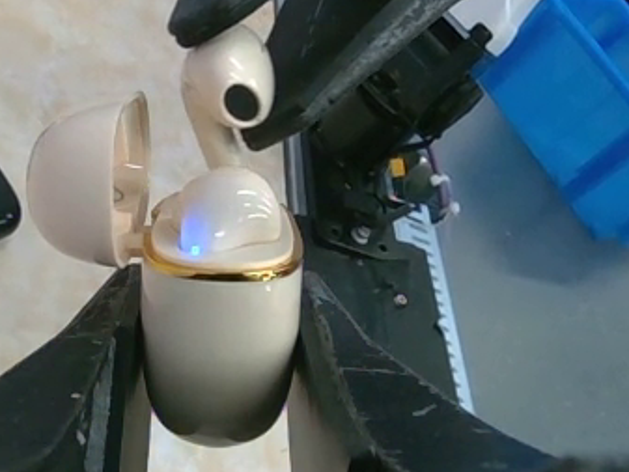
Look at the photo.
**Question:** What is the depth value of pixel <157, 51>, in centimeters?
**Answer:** I'd say 58.5 centimeters.

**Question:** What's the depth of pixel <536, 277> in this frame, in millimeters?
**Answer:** Its depth is about 691 millimeters.

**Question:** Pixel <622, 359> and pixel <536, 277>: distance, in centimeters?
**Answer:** I'd say 9.3 centimeters.

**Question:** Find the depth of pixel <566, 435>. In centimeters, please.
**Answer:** 59.5 centimeters, roughly.

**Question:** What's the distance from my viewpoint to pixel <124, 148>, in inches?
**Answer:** Looks like 5.0 inches.

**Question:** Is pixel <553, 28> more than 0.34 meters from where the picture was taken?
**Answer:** Yes

